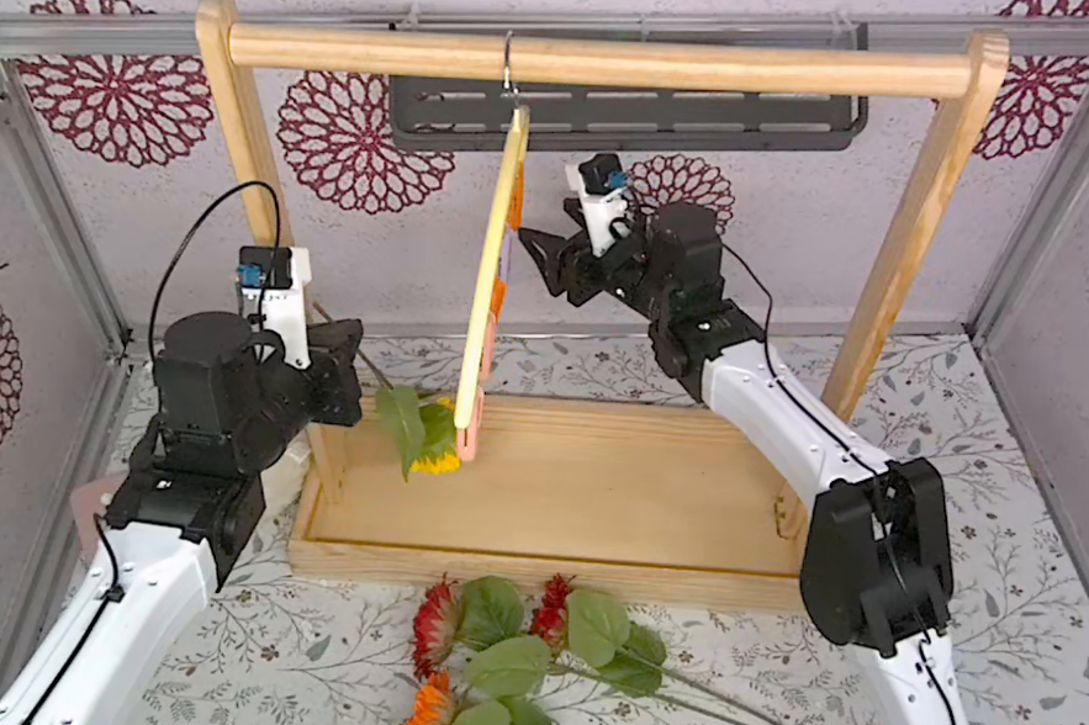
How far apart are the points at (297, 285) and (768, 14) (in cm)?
59.3
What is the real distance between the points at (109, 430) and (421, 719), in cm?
60.1
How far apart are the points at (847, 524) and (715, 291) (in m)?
0.272
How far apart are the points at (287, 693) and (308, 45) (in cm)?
60.9
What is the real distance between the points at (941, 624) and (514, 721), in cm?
38.9
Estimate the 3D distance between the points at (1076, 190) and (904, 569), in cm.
67.1
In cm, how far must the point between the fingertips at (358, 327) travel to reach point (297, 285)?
11.2
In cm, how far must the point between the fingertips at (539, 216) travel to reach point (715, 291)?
22.8
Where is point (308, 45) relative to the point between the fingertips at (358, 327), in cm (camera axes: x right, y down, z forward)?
-0.8, -17.9, -16.2
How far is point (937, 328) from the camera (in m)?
1.267
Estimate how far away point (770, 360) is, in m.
0.771
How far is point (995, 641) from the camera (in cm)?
95.6
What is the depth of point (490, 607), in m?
0.935
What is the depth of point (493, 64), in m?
0.623
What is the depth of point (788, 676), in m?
0.931
